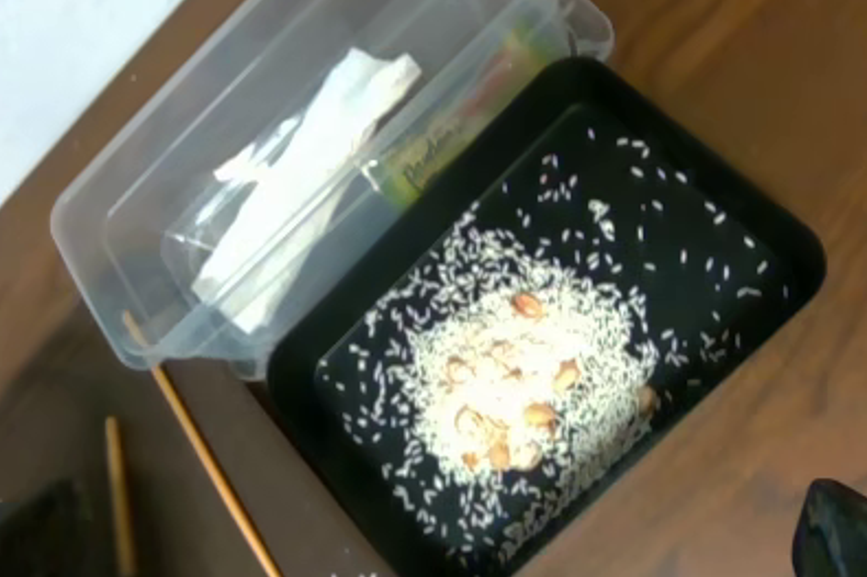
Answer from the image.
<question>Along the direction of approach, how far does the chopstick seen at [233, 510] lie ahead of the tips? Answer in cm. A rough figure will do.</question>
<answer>28</answer>
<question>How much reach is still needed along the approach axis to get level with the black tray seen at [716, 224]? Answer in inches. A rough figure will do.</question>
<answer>12</answer>
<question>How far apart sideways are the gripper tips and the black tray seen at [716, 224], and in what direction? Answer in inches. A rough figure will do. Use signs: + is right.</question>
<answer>+6</answer>
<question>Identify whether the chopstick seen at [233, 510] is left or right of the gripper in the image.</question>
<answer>left</answer>
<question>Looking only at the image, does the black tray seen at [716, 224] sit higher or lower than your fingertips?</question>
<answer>higher</answer>
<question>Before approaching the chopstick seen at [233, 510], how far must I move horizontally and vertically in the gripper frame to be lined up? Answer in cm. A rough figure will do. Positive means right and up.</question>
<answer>[-13, -25]</answer>
